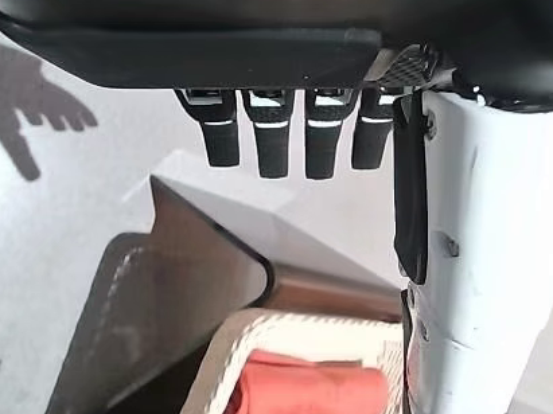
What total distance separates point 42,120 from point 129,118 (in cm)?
11.7

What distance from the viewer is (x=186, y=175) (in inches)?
29.17

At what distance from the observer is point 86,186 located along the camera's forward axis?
658mm

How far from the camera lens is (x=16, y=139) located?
1.969ft

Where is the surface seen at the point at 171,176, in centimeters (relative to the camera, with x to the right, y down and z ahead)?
(-17.3, -5.0, 72.8)

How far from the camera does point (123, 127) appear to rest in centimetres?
67.2

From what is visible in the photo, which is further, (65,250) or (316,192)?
(316,192)

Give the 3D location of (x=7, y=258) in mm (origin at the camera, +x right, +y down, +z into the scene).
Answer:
(-369, 71, 619)

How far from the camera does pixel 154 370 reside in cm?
76.4

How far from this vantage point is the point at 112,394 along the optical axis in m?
0.732

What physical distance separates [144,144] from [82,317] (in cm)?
28.4

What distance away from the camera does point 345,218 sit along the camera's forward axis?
3.180ft

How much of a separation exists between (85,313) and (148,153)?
0.265m

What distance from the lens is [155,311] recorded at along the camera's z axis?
74.5cm

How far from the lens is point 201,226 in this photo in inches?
30.21

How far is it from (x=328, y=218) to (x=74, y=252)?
500 millimetres

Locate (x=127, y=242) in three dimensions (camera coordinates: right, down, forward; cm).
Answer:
(-23.6, 5.7, 70.3)

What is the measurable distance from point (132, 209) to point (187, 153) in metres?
0.127

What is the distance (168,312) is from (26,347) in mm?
208
